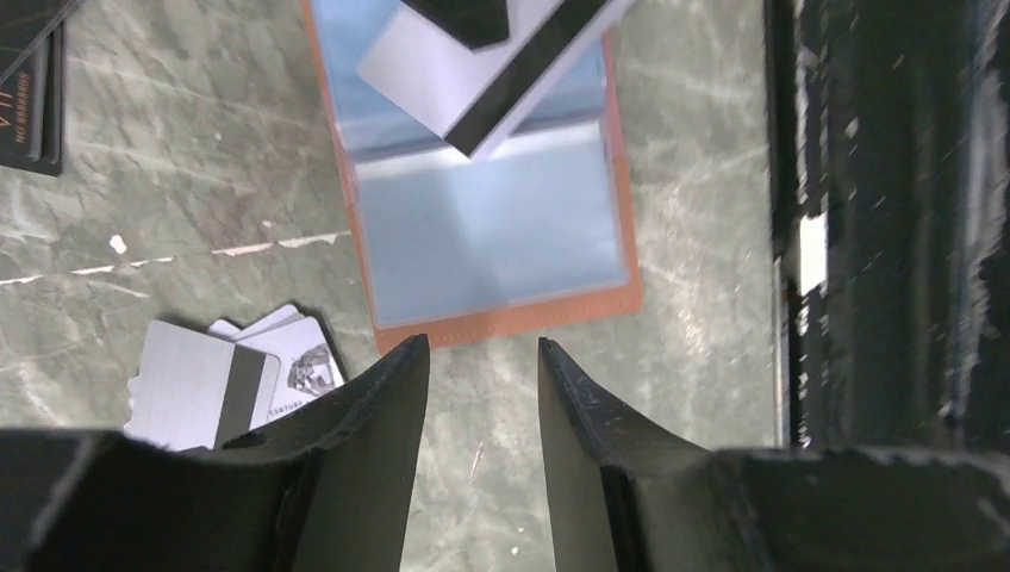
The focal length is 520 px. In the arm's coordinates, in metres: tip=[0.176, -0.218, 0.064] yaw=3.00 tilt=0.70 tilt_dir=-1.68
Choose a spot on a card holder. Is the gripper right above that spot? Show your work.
Card holder: pixel (496, 250)
Spot straight below the gripper: (493, 307)
Offset right in the image ≈ 0.001 m
Offset up in the image ≈ 0.022 m
Image right, in the arm's axes = (cos(yaw), sin(yaw)) = (cos(3.00), sin(3.00)) = (-0.990, 0.141)
Image up, in the arm's axes = (-sin(yaw), cos(yaw)) = (-0.141, -0.990)
Move = offset right * image right + offset up * image up = 0.001 * (-0.990, 0.141) + 0.022 * (-0.141, -0.990) = (-0.004, -0.022) m
Target = tip + move = (0.176, -0.218) + (-0.004, -0.022) = (0.172, -0.240) m
Length of the move = sqrt((-0.004)^2 + (-0.022)^2) = 0.022 m
Lined up (within 0.02 m)? 0.022 >= 0.02, so no
